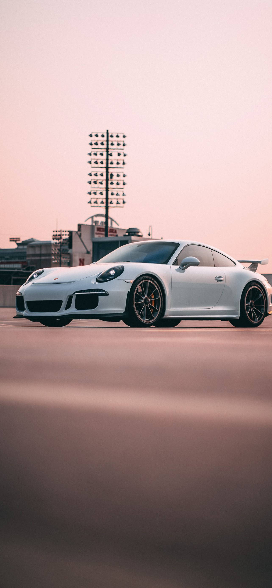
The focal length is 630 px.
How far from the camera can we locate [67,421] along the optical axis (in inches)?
102

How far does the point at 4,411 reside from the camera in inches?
109

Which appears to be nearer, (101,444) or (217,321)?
(101,444)

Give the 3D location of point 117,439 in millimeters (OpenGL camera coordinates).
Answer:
(-67, -529, -2295)

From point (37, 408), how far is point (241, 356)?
257 cm

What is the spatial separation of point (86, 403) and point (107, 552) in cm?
164

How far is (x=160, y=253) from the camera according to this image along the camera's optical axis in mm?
9227

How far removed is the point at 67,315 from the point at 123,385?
15.1 feet

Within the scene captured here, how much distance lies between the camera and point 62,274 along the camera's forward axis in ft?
28.2

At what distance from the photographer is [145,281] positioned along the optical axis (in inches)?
328

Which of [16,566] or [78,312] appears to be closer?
[16,566]

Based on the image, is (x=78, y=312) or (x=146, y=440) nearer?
(x=146, y=440)

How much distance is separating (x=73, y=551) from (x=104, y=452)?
0.79 meters

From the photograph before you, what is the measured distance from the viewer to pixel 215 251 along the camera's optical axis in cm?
987

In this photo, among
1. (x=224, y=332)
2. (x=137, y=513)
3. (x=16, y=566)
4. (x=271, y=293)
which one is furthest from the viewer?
(x=271, y=293)

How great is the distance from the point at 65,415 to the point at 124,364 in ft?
5.82

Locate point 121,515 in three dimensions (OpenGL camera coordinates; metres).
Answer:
(-0.03, -0.55, -1.55)

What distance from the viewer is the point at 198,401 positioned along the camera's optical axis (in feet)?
10.1

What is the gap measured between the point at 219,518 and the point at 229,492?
207mm

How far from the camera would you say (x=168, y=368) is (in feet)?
14.0

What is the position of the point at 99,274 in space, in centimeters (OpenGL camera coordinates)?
(-49, 26, -829)

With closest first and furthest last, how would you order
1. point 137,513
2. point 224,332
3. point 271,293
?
point 137,513 < point 224,332 < point 271,293

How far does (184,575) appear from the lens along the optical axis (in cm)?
123
